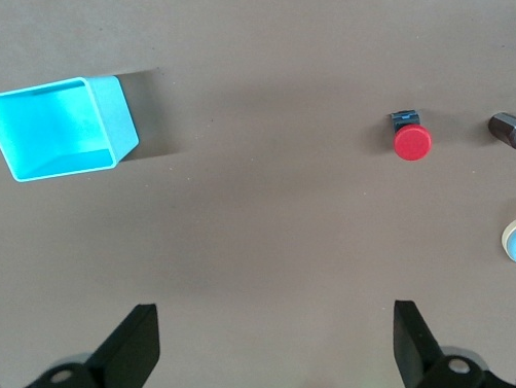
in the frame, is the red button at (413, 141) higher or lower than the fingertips Higher.
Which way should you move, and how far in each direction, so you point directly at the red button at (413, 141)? Right by 12.2 cm, up by 6.1 cm.
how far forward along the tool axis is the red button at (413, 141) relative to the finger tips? 24.6 cm.
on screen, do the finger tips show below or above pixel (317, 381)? Above.
